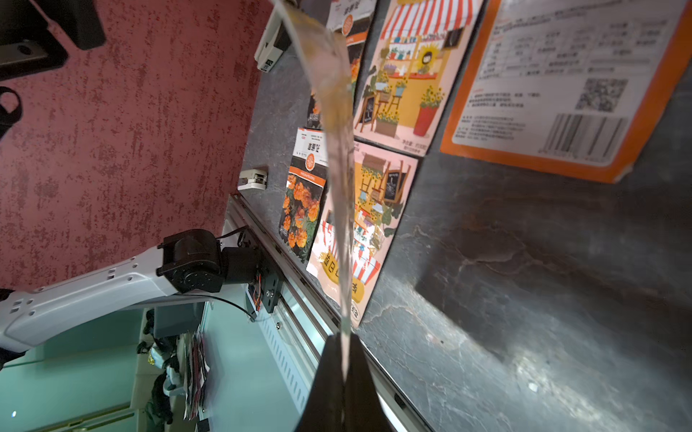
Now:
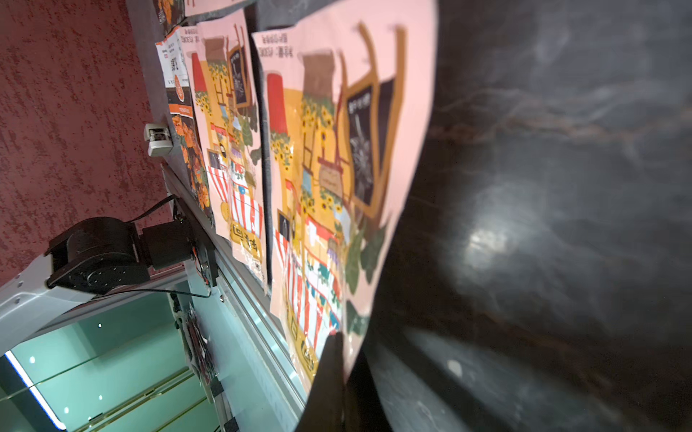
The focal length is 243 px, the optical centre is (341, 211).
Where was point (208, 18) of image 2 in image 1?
[373, 144]
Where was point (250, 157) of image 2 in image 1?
[383, 231]
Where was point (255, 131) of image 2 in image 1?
[395, 218]
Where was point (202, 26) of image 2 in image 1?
[365, 145]
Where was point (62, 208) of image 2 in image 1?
[144, 208]
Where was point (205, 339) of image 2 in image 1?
[208, 367]
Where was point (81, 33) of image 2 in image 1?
[218, 92]
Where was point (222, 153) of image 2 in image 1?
[348, 218]
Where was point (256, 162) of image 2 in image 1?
[388, 235]
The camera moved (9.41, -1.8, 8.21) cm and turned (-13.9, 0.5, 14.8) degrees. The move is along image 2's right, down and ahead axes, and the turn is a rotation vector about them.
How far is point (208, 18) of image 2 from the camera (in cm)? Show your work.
In image 1: (373, 144)
Lens distortion: small, but non-square pixels can throw off triangulation
Depth by eye ≈ 16.1 cm
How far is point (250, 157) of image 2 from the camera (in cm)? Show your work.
In image 1: (383, 231)
Lens distortion: small
With the camera's turn undone = (383, 231) rotated by (13.9, -0.5, -14.8) degrees = (378, 161)
Shift in x = 378 - 250 = 128 px
Pixels from centre = 378 - 341 = 37 px
Depth = (focal length × move right - pixels from centre × move ahead) / shift = (243 × 9.41 - 37 × 8.21) / 128 = (2286.63 - 303.77) / 128 = 1982.86 / 128 = 15.5 cm
